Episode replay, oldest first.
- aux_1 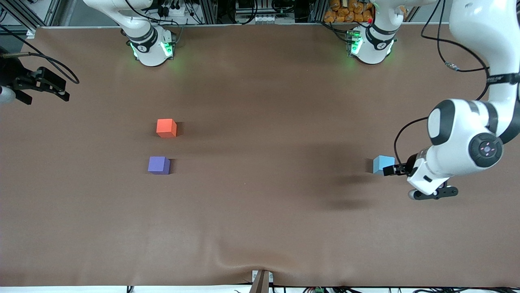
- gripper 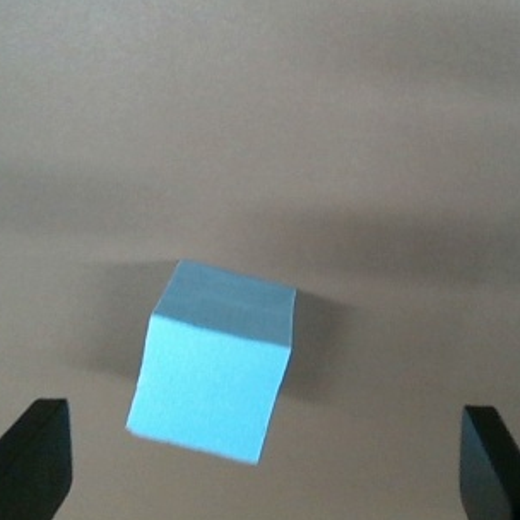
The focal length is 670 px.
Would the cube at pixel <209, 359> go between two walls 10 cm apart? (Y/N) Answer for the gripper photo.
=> Y
